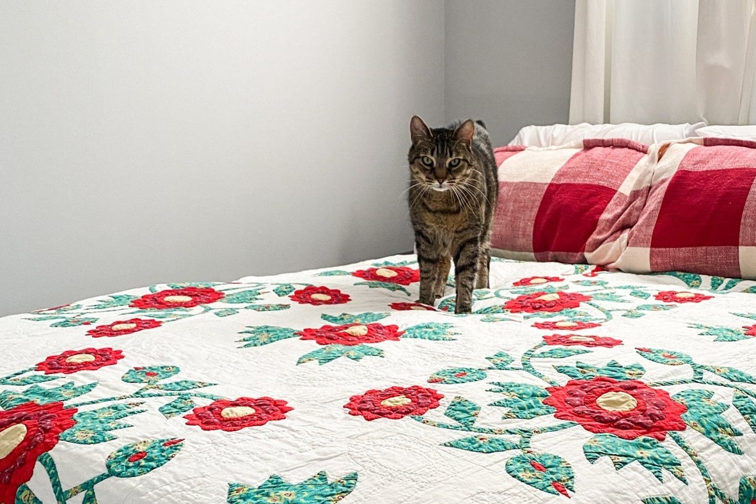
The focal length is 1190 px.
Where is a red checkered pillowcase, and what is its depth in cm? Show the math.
Pixel: (568, 200)
Edge pixels: (494, 222), (652, 165)
Apparent size = sqrt((652 - 494)^2 + (222 - 165)^2) = 168 px
Real size: about 39.9 cm
Depth = focal length * real size / apparent size = 1190 * 39.9 / 168 = 282.6 cm
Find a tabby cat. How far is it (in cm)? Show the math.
Pixel: (453, 206)
Edge pixels: (450, 125), (457, 310)
Apparent size = sqrt((457 - 450)^2 + (310 - 125)^2) = 185 px
Real size: about 35.9 cm
Depth = focal length * real size / apparent size = 1190 * 35.9 / 185 = 230.9 cm
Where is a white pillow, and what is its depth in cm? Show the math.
Pixel: (604, 133)
Edge pixels: (515, 136), (698, 131)
Apparent size = sqrt((698 - 515)^2 + (136 - 131)^2) = 183 px
Real size: about 48.1 cm
Depth = focal length * real size / apparent size = 1190 * 48.1 / 183 = 312.8 cm
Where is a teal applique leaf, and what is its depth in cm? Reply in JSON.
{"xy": [288, 499], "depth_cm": 133.2}
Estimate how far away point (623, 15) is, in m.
3.324
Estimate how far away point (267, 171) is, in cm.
344.9
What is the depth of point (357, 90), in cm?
369.3
